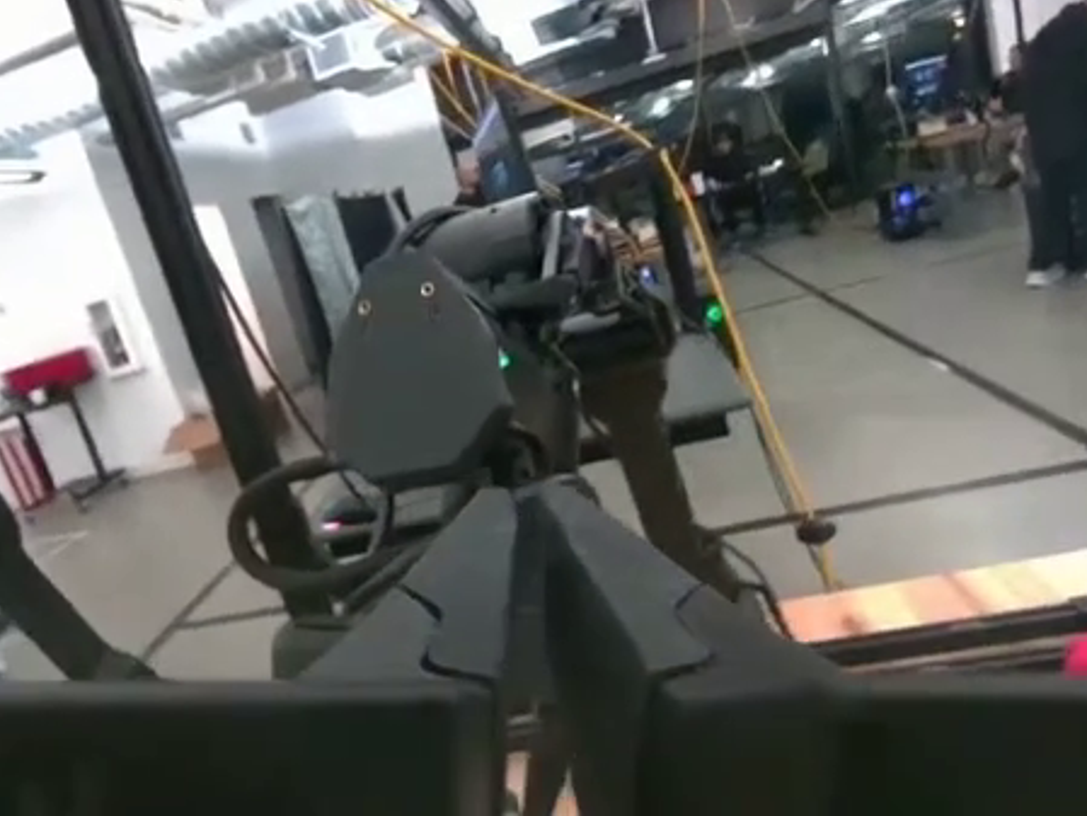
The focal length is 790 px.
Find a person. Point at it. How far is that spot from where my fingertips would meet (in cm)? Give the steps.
Where the fingertips would meet: at (529, 519), depth ~ 10.9 cm
Person: at (1078, 115), depth ~ 390.4 cm
Forward = object depth - fingertip depth = 390.4 - 10.9 = 379.5 cm
Right of the fingertips ~ 313.7 cm
Down from the fingertips ~ -138.0 cm
Straight-line distance = sqrt(forward**2 + right**2 + down**2) = sqrt(379.5**2 + 313.7**2 + (-138.0)**2) = 511.3 cm
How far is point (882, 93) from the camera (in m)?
5.485
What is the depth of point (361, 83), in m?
5.623
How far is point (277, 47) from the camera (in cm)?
527.3
